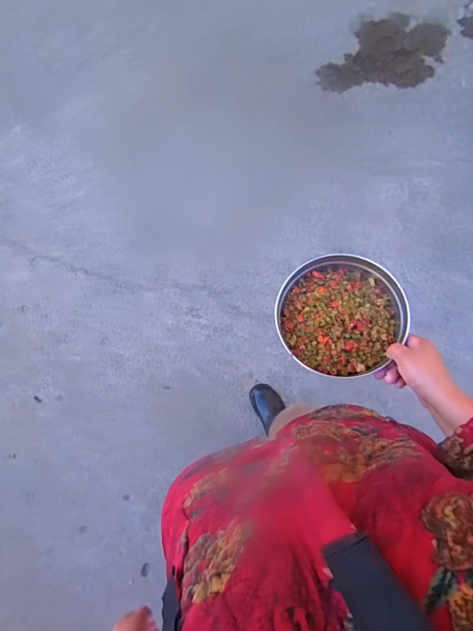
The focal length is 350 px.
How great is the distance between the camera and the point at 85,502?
4.237ft

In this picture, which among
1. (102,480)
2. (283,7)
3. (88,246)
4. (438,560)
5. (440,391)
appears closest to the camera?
(438,560)

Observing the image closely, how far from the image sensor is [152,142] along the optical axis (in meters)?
1.604

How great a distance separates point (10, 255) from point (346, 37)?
1.871 metres

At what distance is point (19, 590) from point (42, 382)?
718mm

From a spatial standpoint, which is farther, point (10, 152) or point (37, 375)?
point (10, 152)

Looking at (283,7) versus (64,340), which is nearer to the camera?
(64,340)

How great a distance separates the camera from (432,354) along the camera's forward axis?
1.576 feet

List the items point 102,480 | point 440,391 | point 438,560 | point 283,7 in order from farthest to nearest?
point 283,7
point 102,480
point 440,391
point 438,560

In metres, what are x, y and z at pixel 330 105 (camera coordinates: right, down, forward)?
(0.440, -0.978, 1.640)

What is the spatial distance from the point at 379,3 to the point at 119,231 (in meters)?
1.699

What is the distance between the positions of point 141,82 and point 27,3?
0.900 metres

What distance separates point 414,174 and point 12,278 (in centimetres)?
181.6

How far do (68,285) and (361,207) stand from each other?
1289 mm

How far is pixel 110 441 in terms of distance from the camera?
132.8 cm

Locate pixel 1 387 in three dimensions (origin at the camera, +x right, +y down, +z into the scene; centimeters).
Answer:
(-91.1, 28.1, 136.4)

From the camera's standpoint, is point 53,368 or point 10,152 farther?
point 10,152

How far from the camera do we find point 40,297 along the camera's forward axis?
57.77 inches

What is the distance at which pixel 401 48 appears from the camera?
1640 millimetres

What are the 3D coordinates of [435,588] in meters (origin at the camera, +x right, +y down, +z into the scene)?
(0.110, 0.151, 0.195)

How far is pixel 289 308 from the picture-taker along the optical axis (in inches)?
23.55

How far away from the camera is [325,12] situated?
1715 mm

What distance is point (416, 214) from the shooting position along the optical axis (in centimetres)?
148.6
